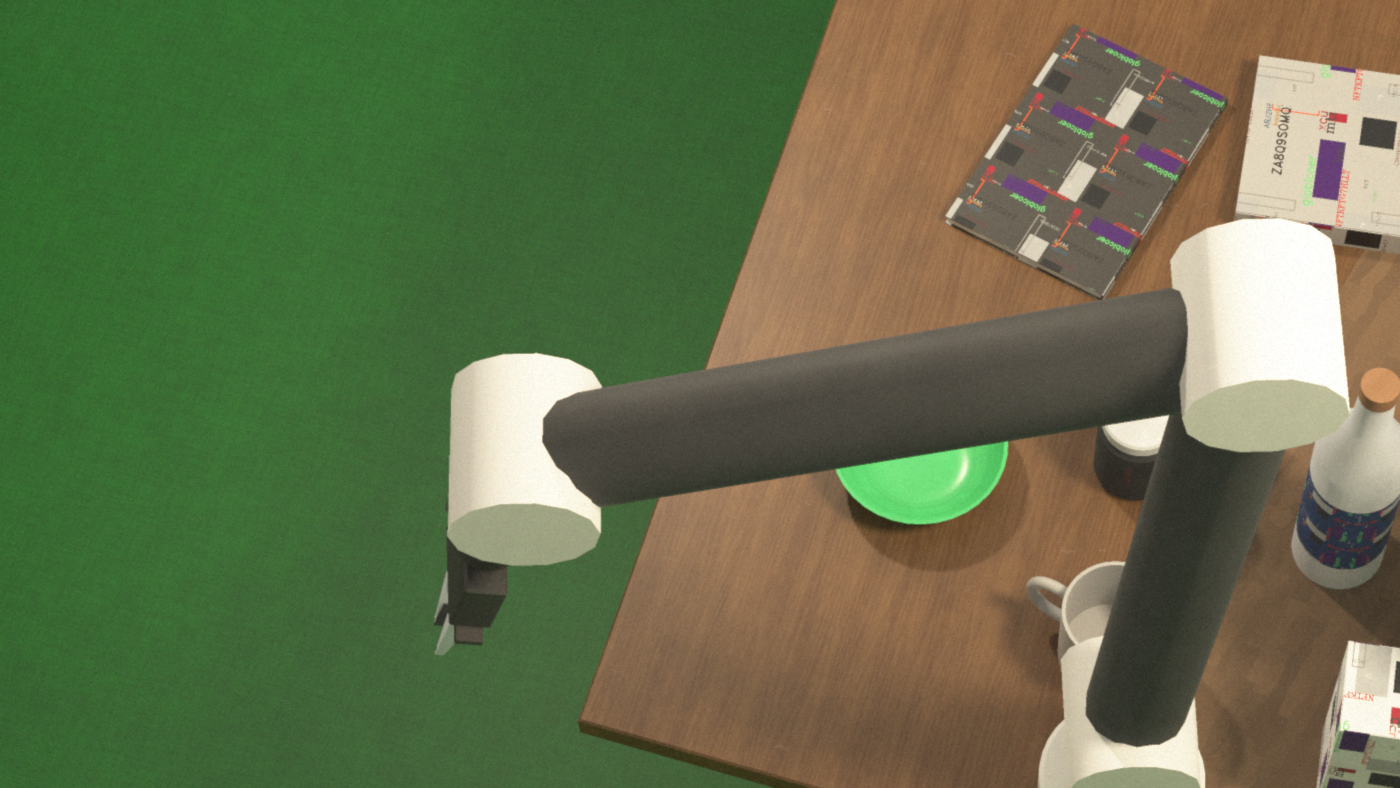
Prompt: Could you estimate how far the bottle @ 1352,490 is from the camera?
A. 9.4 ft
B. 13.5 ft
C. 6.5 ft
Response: A

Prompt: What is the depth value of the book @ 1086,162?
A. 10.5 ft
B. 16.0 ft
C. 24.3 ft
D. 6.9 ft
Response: A

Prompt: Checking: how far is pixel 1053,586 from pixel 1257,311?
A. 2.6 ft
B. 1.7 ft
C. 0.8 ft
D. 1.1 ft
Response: A

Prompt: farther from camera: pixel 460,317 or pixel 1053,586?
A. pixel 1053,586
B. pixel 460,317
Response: B

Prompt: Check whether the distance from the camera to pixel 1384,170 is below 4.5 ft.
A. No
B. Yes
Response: A

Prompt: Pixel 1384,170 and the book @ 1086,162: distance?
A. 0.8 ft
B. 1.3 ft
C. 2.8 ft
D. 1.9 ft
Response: A

